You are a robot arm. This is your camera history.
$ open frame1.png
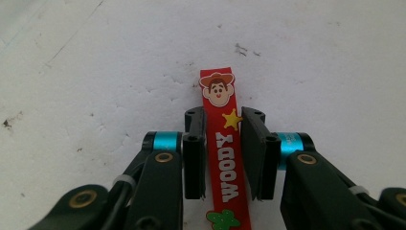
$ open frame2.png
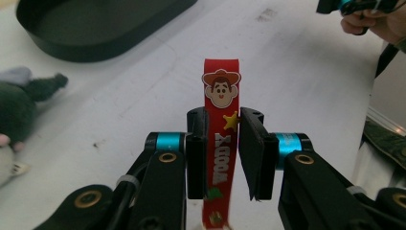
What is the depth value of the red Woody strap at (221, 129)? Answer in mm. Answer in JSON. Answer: {"answer_mm": 105}
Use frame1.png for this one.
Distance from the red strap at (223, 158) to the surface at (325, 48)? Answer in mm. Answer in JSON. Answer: {"answer_mm": 91}
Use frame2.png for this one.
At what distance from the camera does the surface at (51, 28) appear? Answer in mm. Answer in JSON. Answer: {"answer_mm": 282}
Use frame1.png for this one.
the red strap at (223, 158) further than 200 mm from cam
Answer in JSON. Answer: {"answer": false}
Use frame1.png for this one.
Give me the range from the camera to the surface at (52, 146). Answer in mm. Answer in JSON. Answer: {"answer_mm": 118}
